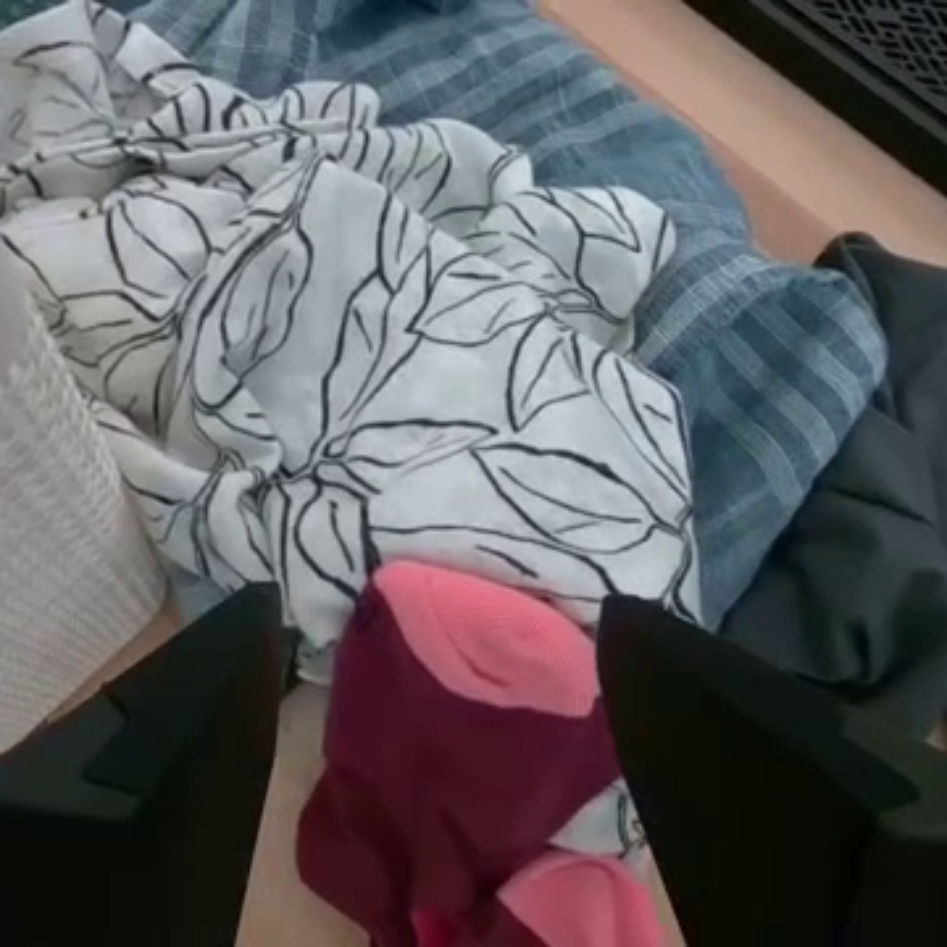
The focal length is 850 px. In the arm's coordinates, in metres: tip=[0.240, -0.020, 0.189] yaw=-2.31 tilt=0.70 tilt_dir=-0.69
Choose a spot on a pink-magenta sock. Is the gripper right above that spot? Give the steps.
Pink-magenta sock: pixel (469, 695)
Where the gripper would land: (430, 691)
Offset right in the image ≈ 0.009 m
Offset up in the image ≈ -0.001 m
Image right, in the arm's axes = (cos(yaw), sin(yaw)) = (cos(-2.31), sin(-2.31)) = (-0.674, -0.739)
Image up, in the arm's axes = (-sin(yaw), cos(yaw)) = (0.739, -0.674)
Move = offset right × image right + offset up × image up = 0.009 × (-0.674, -0.739) + (-0.001) × (0.739, -0.674) = (-0.007, -0.006) m
Goal = tip + move = (0.240, -0.020) + (-0.007, -0.006) = (0.233, -0.026) m
Distance to move = √((-0.007)² + (-0.006)²) = 0.009 m
Lined up (within 0.02 m)? 0.009 < 0.02, so yes
